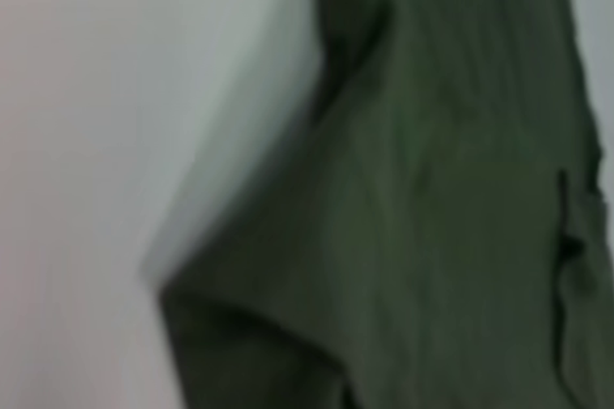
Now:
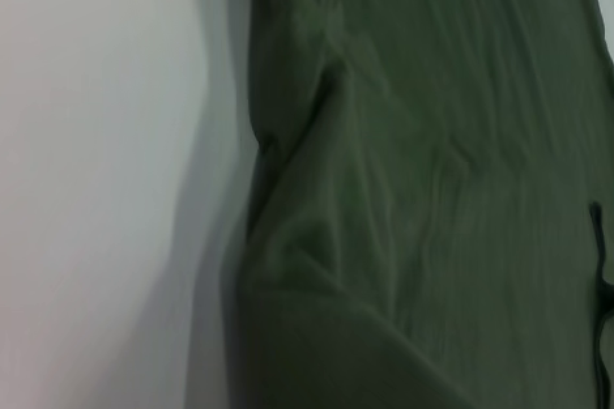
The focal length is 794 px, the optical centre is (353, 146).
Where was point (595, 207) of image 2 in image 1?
[561, 173]
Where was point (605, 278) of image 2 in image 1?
[566, 232]
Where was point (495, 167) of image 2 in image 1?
[485, 116]
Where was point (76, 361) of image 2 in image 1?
[212, 154]
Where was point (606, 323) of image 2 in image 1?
[565, 266]
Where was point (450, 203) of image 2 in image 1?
[450, 131]
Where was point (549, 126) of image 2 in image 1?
[528, 97]
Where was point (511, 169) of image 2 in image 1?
[496, 121]
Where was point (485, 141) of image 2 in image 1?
[478, 93]
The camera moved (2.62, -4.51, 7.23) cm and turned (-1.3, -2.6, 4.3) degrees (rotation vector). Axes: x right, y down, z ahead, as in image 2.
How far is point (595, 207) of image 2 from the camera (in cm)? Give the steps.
Same point in image 1: (561, 173)
Lens distortion: small
With the camera's turn undone = (561, 173) rotated by (1.3, 2.6, -4.3) degrees = (601, 138)
Parallax in y = 138 - 207 = -69 px
Pixels from centre = 138 - 146 = -8 px
Depth = (focal length × move down - pixels from centre × move ahead) / parallax = (794 × (-4.51) - (-8) × 7.23) / (-69) = (-3580.94 - (-57.84)) / (-69) = -3523.1 / (-69) = 51.1 cm
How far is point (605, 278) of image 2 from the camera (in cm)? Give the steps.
Same point in image 1: (566, 232)
Lens distortion: small
With the camera's turn undone = (566, 232) rotated by (1.3, 2.6, -4.3) degrees = (610, 197)
Parallax in y = 197 - 278 = -81 px
Pixels from centre = 197 - 146 = 51 px
Depth = (focal length × move down - pixels from centre × move ahead) / parallax = (794 × (-4.51) - 51 × 7.23) / (-81) = (-3580.94 - 368.73) / (-81) = -3949.67 / (-81) = 48.8 cm
